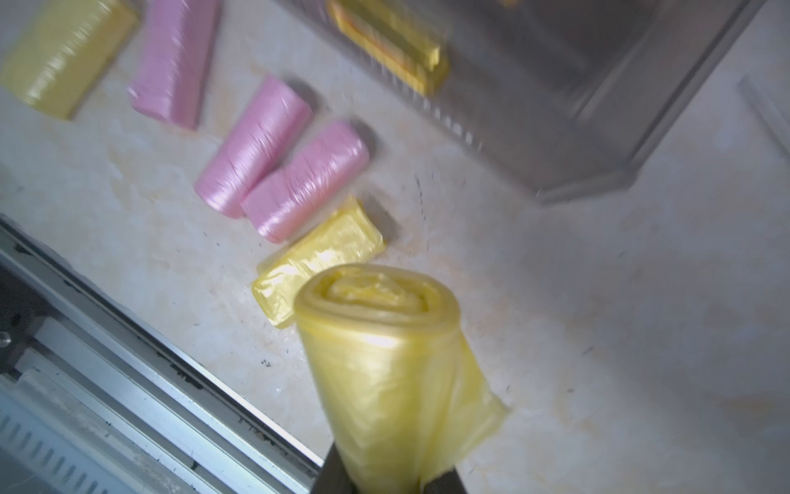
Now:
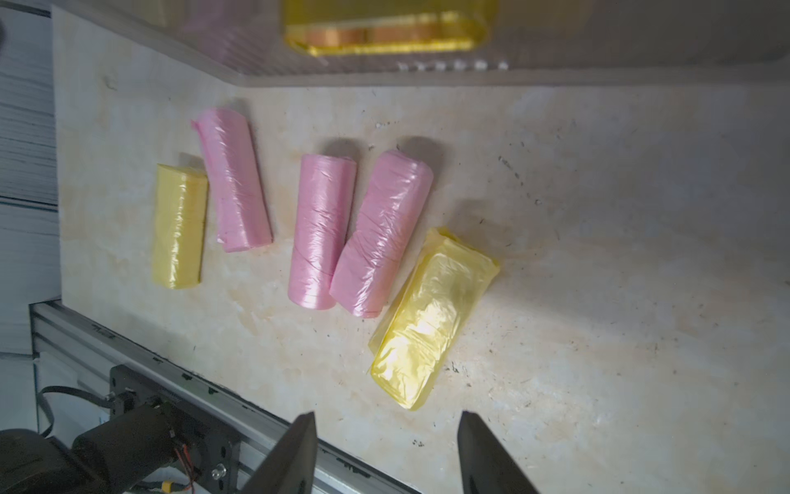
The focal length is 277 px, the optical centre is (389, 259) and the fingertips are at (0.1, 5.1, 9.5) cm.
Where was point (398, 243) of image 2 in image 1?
[321, 193]
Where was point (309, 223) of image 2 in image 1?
[249, 135]
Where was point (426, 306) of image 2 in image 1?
[323, 250]
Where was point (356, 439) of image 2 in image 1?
[206, 347]
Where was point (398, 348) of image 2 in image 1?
[286, 274]
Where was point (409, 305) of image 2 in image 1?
[310, 244]
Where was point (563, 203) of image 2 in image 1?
[439, 227]
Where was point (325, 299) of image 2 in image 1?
[234, 208]
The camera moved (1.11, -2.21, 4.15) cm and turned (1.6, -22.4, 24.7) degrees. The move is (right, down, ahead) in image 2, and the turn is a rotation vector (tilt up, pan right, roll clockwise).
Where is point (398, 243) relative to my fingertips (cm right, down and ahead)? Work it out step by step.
Same point in image 1: (321, 193)
Lens distortion: small, but non-square pixels can throw off triangulation
Depth ≈ 16.8 cm
Right of the camera = (x - centre x) · depth / focal length = (398 - 389) · 16.8 / 277 = 0.5 cm
Down from the camera = (y - centre y) · depth / focal length = (243 - 259) · 16.8 / 277 = -1.0 cm
Offset = (right, down, depth) - fingertips = (0.5, -1.0, 16.8) - (0.1, 5.1, 9.5) = (0.4, -6.1, 7.3) cm
Between the fingers? no
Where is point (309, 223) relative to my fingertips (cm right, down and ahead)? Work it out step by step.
Same point in image 1: (249, 135)
Lens distortion: small, but non-square pixels can throw off triangulation
Depth ≈ 18.8 cm
Right of the camera ≈ -5.5 cm
Down from the camera ≈ -2.3 cm
Offset = (right, down, depth) - fingertips = (-5.5, -2.3, 18.8) - (0.1, 5.1, 9.5) = (-5.6, -7.4, 9.3) cm
Between the fingers? no
